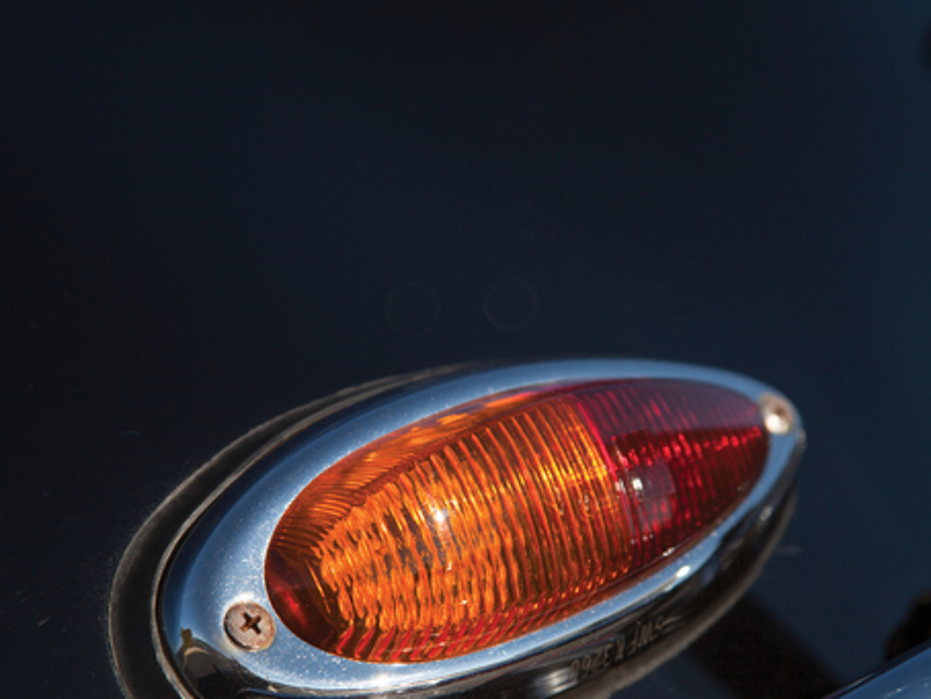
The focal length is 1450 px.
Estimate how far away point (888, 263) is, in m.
0.405
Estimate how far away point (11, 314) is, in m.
0.301
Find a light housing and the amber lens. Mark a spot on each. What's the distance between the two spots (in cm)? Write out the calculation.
Light housing: at (495, 589), depth: about 30.5 cm
Amber lens: at (505, 513), depth: about 30.7 cm
Difference across the image: about 1.6 cm
Depth difference = 30.7 - 30.5 = 0.2 cm
Total distance = sqrt(difference across the image^2 + depth difference^2) = sqrt(1.6^2 + 0.2^2) = 1.6 cm
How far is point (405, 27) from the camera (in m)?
0.367
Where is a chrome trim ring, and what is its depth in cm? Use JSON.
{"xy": [423, 687], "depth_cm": 29.7}
